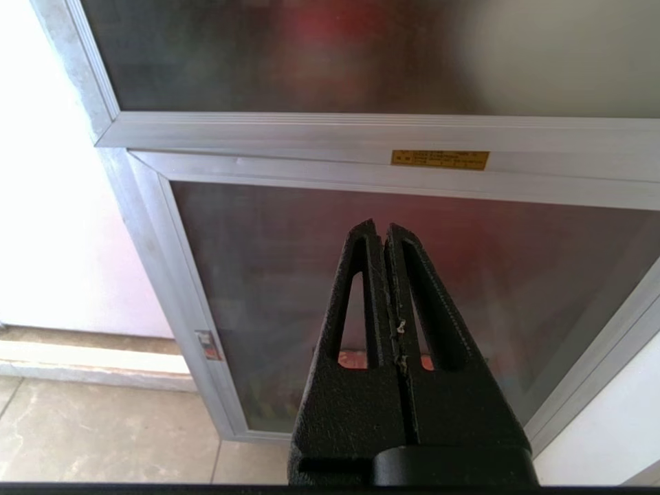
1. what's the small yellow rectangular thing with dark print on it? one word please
sticker
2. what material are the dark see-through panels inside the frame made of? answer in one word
glass
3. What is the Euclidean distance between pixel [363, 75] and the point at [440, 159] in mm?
105
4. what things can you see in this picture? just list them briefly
metal-framed glass panels, yellow sticker, black gripper, tiled floor, white wall
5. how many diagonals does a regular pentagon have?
five diagonals
